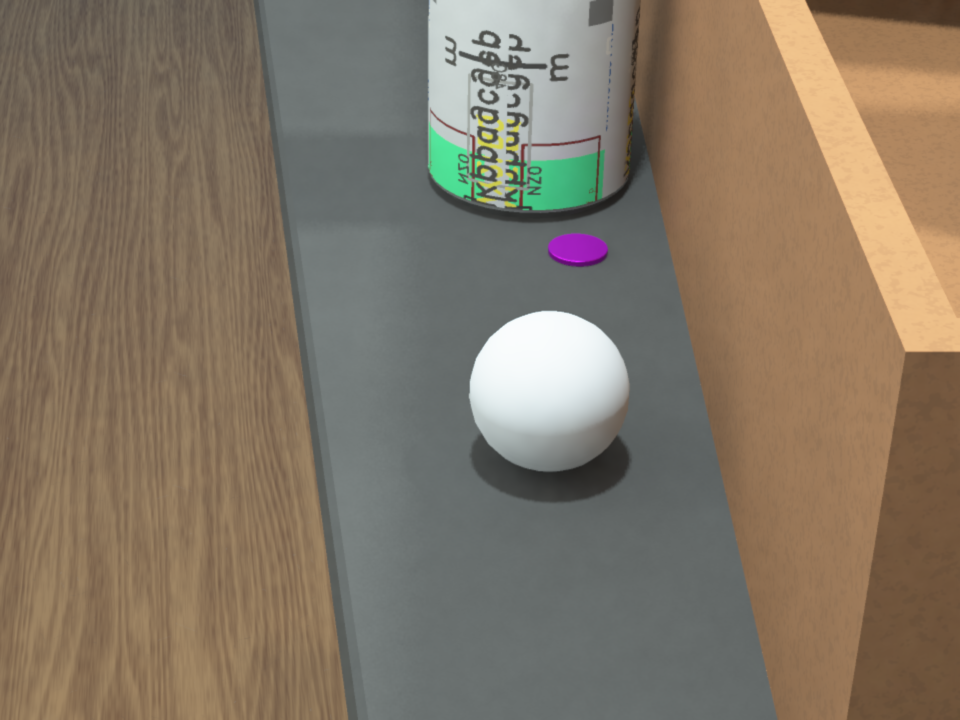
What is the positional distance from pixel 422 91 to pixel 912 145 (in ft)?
0.573

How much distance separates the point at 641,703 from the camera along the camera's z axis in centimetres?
39.4

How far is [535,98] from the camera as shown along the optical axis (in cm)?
56.1

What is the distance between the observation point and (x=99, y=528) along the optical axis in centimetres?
195.8

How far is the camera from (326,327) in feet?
1.726

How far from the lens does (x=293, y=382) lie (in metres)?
2.212

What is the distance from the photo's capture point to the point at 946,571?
0.309m

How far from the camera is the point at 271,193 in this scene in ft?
8.670

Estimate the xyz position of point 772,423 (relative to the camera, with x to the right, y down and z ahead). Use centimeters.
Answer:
(6.3, 1.4, 39.8)

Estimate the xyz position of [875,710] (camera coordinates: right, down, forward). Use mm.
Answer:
(69, 61, 325)

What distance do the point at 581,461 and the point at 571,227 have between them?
143 millimetres

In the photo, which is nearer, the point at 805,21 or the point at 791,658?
the point at 791,658

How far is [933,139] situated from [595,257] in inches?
5.88

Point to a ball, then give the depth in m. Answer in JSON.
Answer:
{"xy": [549, 391], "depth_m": 0.442}

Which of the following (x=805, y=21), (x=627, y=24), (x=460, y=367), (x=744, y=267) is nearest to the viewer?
(x=805, y=21)

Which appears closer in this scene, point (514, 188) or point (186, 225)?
point (514, 188)

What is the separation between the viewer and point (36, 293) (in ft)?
7.823

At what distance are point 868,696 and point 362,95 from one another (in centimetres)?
39.3
